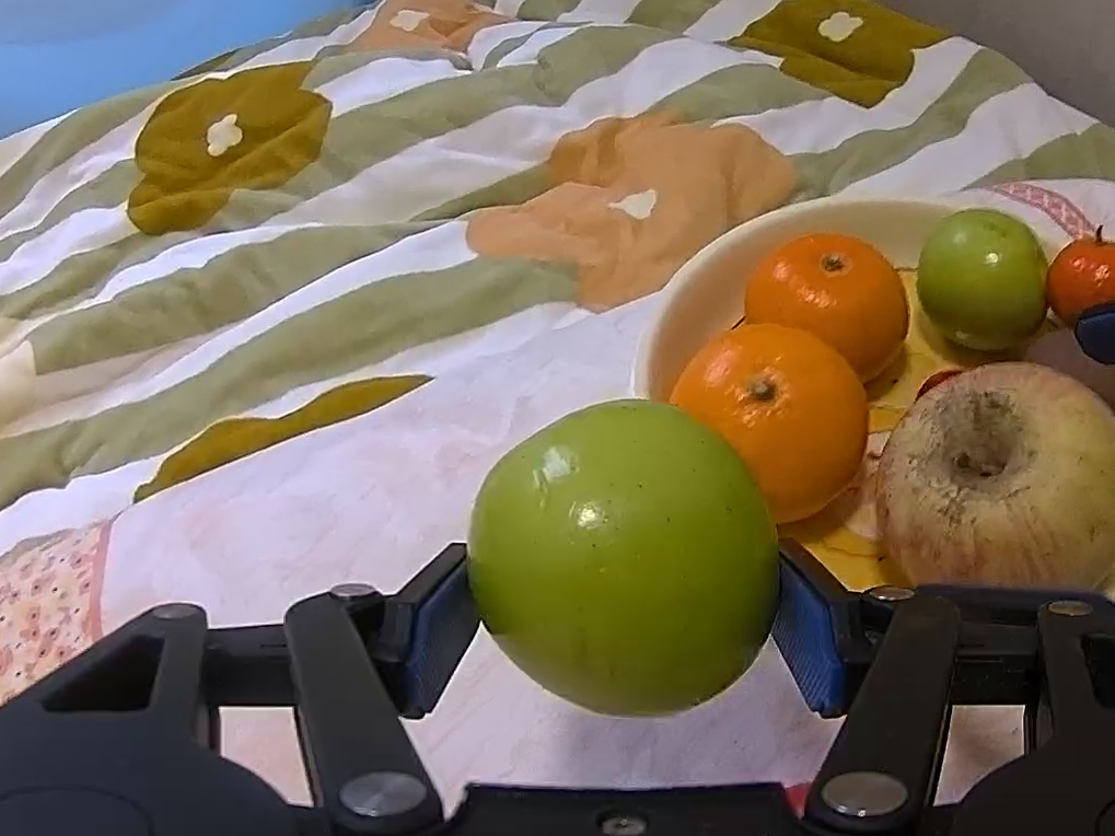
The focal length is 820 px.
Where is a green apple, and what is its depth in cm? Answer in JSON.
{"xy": [623, 536], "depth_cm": 12.7}
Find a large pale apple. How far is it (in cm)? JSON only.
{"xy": [1006, 477], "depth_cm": 18.7}
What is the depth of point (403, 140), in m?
0.740
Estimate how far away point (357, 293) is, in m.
0.630
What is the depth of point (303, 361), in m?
0.602
